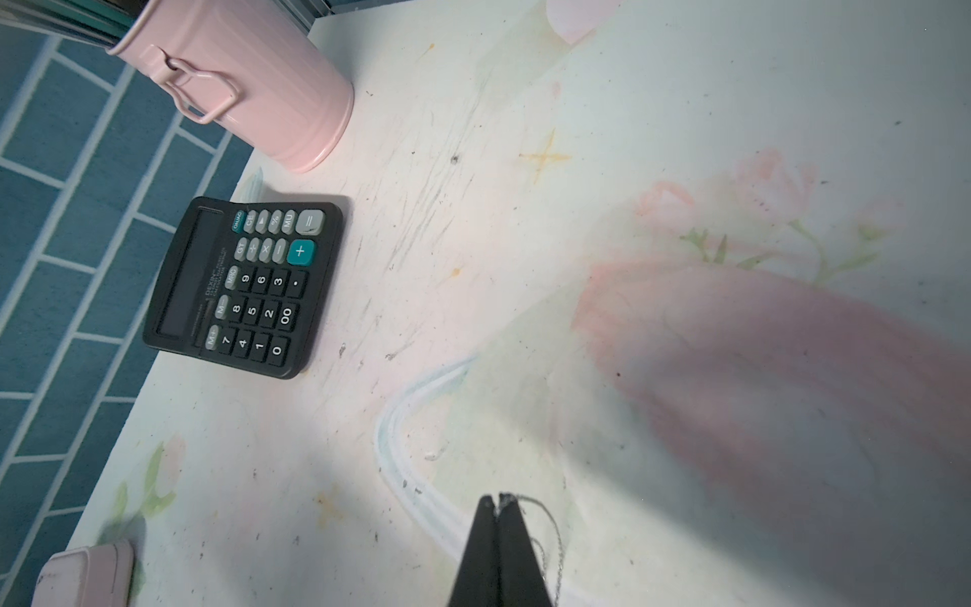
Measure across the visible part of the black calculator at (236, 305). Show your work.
Actual span ≈ 11.8 cm
Edges: (222, 364), (261, 203)
Span in the image = √((261 − 222)² + (364 − 203)²) = 166 px
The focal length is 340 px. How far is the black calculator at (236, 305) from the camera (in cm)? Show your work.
Distance from the camera = focal length × actual span ÷ span in the image = 340 × 11.8 ÷ 166 = 24.2 cm
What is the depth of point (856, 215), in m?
0.121
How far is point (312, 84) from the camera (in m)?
0.250
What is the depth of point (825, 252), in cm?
12.3
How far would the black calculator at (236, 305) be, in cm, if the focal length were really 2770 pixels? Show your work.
Distance from the camera = focal length × actual span ÷ span in the image = 2770 × 11.8 ÷ 166 = 196.9 cm
